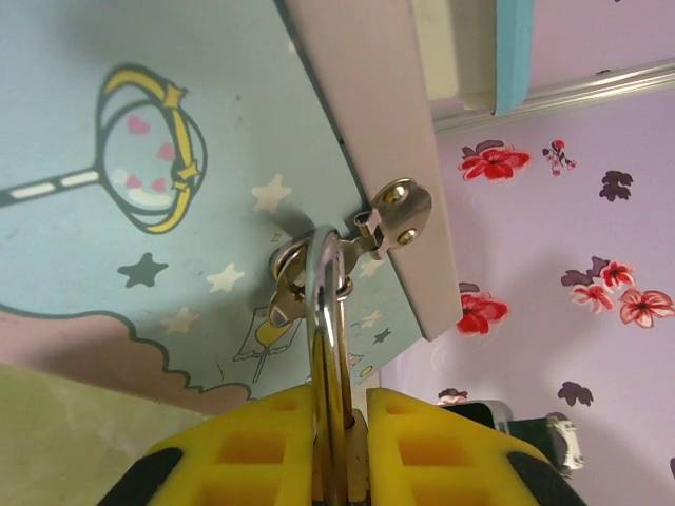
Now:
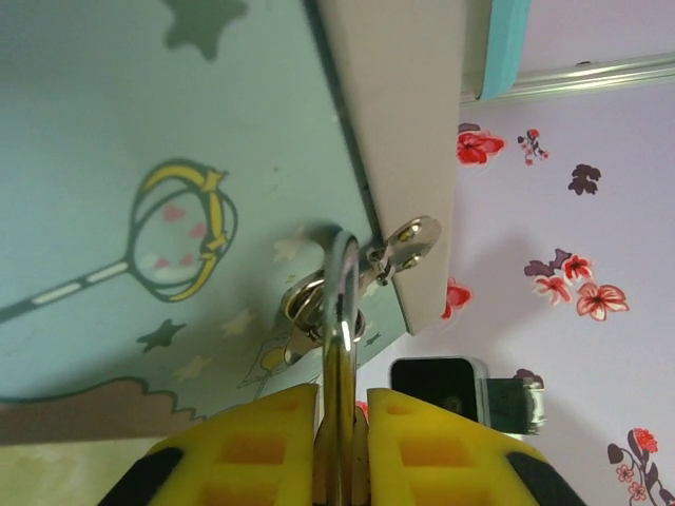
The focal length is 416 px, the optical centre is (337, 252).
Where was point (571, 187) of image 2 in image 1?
[602, 194]
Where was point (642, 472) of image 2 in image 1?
out of view
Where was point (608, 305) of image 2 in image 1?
[653, 311]
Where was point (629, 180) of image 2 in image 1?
[663, 183]
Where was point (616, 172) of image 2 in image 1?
[644, 175]
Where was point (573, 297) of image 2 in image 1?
[615, 305]
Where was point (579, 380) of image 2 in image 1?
[631, 391]
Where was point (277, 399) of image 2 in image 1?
on the gripper
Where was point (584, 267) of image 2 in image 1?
[624, 273]
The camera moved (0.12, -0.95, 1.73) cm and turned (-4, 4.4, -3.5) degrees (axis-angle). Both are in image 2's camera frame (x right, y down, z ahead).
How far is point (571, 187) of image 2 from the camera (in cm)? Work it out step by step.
Same point in image 1: (602, 194)
Lens distortion: small
With the camera's turn undone = (602, 194) rotated by (4, -4.4, 3.5) degrees = (565, 182)
Shift in x = 565 - 571 = -6 px, too small to triangulate
Estimated depth: about 67.0 cm
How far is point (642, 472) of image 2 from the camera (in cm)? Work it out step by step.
Same point in image 1: out of view, so can't triangulate
Estimated depth: about 52.8 cm
